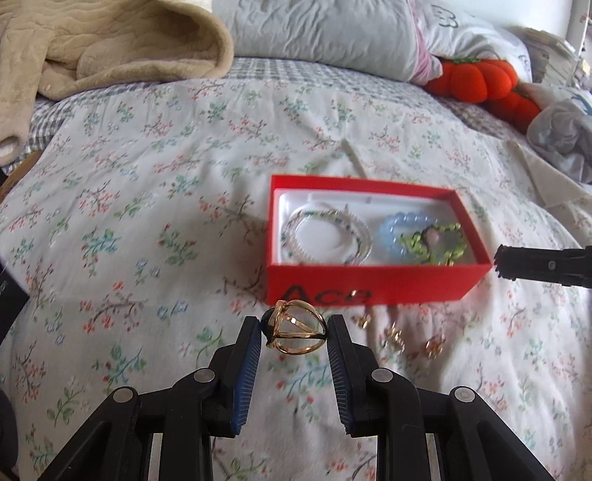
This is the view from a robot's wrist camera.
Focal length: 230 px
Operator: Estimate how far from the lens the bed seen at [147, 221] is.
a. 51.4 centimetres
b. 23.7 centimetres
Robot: b
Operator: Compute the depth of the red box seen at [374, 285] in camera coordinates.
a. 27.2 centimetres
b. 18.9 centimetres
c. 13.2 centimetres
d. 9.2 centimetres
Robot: b
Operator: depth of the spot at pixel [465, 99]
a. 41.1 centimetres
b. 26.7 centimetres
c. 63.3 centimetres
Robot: c
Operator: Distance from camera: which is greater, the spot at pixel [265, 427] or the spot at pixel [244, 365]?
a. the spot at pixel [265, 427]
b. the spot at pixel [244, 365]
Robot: a
